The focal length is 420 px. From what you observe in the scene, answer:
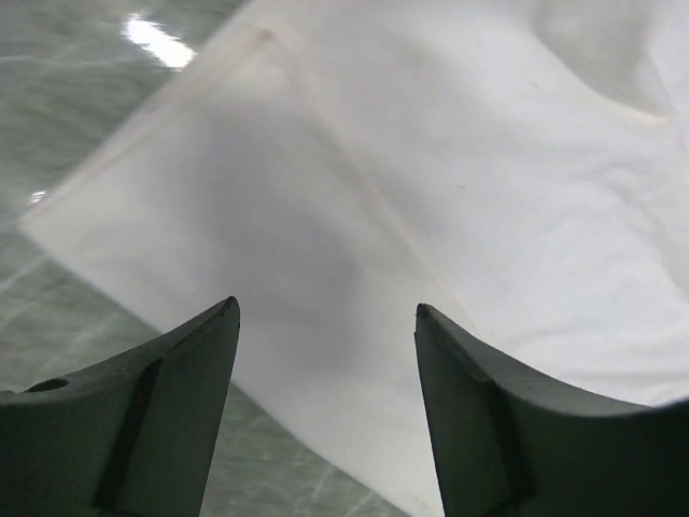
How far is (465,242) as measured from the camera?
0.779 feet

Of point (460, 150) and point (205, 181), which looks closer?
point (205, 181)

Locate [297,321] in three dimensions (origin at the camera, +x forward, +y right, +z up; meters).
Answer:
(0.220, -0.024, -0.031)

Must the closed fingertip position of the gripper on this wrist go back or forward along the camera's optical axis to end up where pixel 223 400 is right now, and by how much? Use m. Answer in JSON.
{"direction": "back", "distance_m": 0.020}

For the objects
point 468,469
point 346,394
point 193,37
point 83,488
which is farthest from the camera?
point 346,394

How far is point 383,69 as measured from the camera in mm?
194

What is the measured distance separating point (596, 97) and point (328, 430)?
245mm

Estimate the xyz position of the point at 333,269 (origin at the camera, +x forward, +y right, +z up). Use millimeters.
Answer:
(217, -5, -4)

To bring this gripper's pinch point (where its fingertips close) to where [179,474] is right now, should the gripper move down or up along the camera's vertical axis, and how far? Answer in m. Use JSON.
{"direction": "down", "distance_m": 0.032}

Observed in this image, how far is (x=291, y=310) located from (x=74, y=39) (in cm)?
14.5

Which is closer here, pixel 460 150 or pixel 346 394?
pixel 460 150

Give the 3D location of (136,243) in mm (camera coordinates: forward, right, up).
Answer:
(185, -91, 8)

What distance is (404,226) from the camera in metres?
0.222

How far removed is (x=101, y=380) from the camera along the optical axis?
0.078m

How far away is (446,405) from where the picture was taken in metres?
0.107

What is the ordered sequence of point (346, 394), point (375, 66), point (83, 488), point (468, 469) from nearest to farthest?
point (83, 488) < point (468, 469) < point (375, 66) < point (346, 394)

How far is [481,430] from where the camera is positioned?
0.260 ft

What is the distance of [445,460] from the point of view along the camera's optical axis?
107 mm

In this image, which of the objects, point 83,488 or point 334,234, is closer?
point 83,488

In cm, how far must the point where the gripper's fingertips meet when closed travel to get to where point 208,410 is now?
5.1

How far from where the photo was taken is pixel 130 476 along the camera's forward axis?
0.076 meters

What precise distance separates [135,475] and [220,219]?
130mm

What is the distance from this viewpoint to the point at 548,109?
228 millimetres

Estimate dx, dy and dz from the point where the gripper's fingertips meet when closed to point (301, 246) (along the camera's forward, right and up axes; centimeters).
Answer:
(5.9, -1.4, 2.5)

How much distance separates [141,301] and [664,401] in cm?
40.4

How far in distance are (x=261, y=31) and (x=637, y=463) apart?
0.613 ft

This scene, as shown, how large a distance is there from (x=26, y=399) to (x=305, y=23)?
6.75 inches
